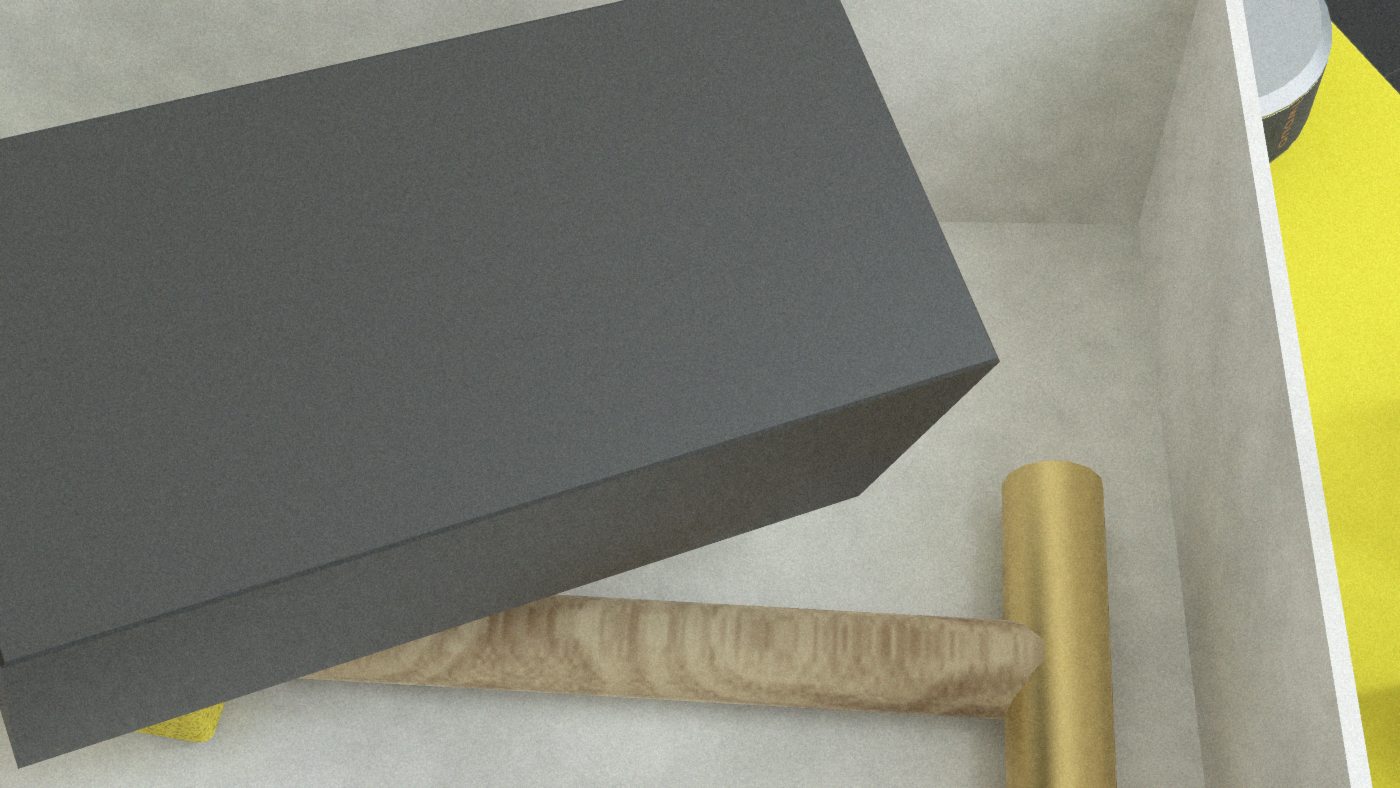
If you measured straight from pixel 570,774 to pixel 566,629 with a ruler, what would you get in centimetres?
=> 3.8
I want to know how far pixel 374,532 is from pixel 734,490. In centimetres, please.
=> 9.6
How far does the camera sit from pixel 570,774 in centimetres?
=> 54.7
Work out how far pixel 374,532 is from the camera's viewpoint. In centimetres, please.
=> 40.3
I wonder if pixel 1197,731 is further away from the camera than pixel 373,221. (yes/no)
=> yes
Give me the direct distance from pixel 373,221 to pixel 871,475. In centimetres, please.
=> 14.8
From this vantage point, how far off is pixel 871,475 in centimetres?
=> 51.5
